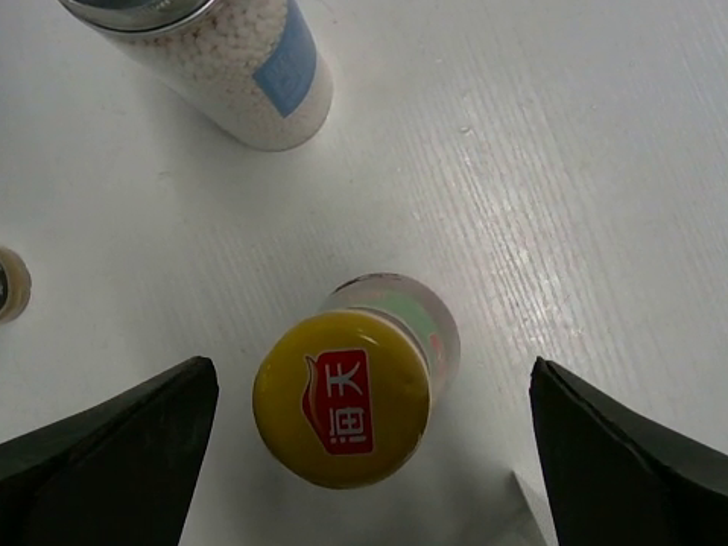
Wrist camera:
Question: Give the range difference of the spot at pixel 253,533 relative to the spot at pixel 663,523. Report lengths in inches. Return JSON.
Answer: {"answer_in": 8.9}

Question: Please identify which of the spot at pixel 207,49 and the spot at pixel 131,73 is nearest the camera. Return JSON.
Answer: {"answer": "spot at pixel 207,49"}

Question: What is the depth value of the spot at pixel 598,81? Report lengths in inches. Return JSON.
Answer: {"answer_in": 11.3}

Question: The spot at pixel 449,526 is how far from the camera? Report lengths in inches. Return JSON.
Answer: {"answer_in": 11.3}

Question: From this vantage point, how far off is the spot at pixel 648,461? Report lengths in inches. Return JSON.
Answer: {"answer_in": 3.2}

